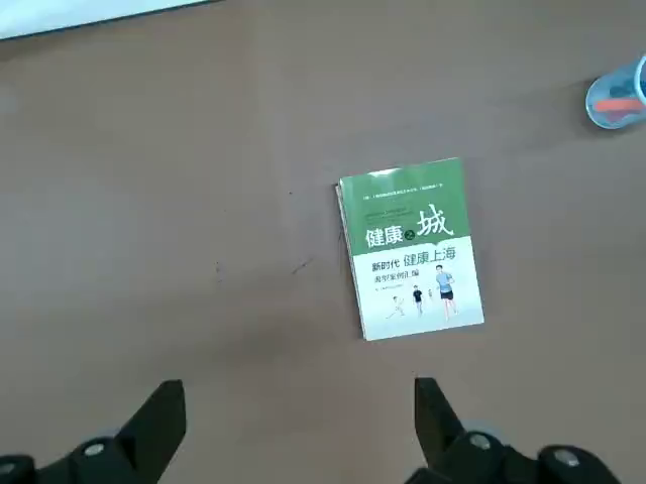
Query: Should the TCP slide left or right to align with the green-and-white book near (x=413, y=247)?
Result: Going by the photo, right.
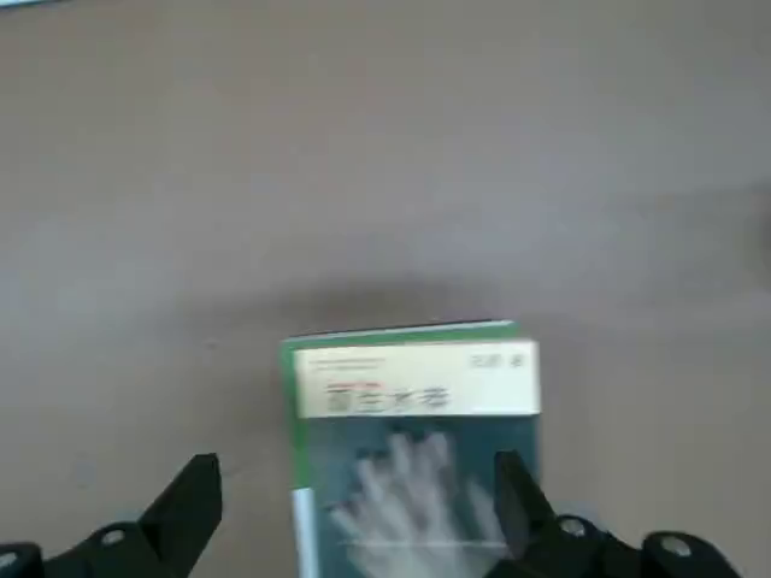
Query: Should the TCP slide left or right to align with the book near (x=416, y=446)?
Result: Going by the photo, right.
